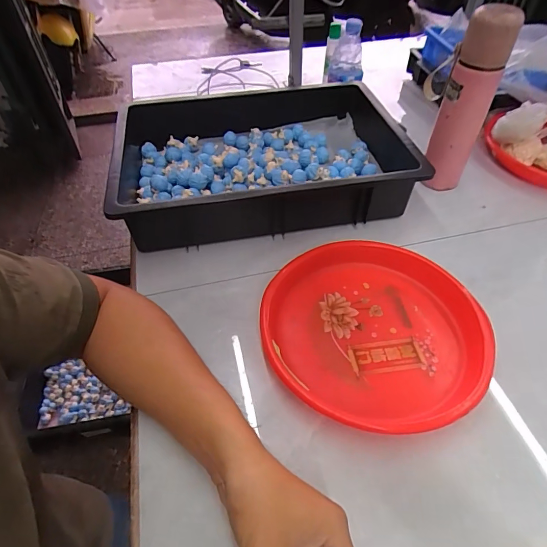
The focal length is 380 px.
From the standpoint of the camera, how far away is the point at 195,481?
1.191 ft

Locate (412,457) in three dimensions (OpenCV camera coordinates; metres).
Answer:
(0.134, 0.178, 0.365)

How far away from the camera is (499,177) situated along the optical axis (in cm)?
66.6

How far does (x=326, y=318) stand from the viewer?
47.3cm

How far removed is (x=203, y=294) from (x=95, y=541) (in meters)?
0.296

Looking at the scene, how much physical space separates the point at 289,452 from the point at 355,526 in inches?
3.30

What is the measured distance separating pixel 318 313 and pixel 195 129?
425 millimetres

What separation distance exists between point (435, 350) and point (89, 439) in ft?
3.306

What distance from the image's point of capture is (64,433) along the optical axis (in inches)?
40.71

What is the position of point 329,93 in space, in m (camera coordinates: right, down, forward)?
(0.103, -0.331, 0.693)

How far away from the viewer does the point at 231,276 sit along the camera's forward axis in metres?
0.529

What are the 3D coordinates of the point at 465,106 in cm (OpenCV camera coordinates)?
(27.3, -23.8, 53.7)

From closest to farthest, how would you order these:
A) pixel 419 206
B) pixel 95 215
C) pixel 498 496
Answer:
pixel 498 496 < pixel 419 206 < pixel 95 215

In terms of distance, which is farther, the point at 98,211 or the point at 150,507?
the point at 98,211

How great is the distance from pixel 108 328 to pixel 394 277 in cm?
35.3

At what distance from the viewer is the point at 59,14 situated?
2063 millimetres

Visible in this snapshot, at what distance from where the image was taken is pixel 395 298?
1.610 ft

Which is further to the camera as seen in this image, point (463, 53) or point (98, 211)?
point (98, 211)

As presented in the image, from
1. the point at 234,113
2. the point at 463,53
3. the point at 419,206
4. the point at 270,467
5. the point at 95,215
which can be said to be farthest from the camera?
the point at 95,215

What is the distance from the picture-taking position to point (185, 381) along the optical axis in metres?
0.346

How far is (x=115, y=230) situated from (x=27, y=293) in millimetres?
1404

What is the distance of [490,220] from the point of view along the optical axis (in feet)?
1.952

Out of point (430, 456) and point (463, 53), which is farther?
point (463, 53)
